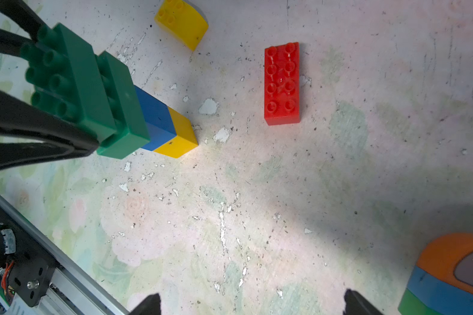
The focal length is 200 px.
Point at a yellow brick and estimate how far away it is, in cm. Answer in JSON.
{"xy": [183, 142], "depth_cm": 21.0}
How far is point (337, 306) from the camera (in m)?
0.181
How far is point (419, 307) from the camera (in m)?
0.145
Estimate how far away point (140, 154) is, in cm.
25.1
